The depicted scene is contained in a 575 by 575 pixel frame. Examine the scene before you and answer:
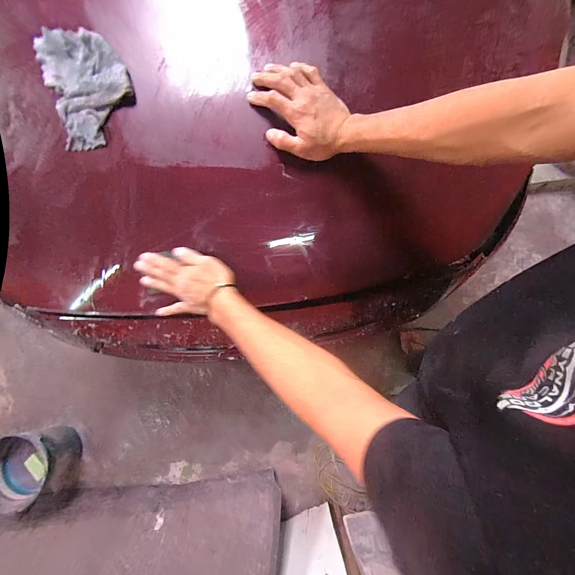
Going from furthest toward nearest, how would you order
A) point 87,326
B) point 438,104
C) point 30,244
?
point 87,326, point 30,244, point 438,104

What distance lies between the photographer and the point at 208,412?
1222 mm

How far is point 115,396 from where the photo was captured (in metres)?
1.182

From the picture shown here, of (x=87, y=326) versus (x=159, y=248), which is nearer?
(x=159, y=248)

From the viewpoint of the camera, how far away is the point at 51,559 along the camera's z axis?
0.858m

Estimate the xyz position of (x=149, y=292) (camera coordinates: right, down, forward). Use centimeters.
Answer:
(-25.7, 0.9, 49.6)

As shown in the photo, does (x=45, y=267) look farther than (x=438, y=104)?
Yes

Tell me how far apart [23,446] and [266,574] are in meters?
0.925

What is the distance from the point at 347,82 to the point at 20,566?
1604mm

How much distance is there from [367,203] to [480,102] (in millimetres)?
238

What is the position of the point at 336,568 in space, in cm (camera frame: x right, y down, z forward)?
(15.3, 87.0, 82.5)

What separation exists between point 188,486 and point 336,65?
1457 mm

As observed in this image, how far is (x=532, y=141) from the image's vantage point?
0.261m

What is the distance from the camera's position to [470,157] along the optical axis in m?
0.310

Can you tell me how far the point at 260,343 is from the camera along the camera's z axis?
1.100 ft

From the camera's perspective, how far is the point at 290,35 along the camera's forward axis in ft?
1.481

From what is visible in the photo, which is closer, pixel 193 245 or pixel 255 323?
pixel 255 323

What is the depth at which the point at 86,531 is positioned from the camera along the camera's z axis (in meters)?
0.933

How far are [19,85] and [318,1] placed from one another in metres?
0.513

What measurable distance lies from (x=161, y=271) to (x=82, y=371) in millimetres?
1055

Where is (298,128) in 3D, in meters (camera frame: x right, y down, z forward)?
(0.018, -0.257, 0.428)

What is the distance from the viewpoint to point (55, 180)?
45.6 centimetres

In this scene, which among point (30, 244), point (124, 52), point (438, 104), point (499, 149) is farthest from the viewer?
point (30, 244)
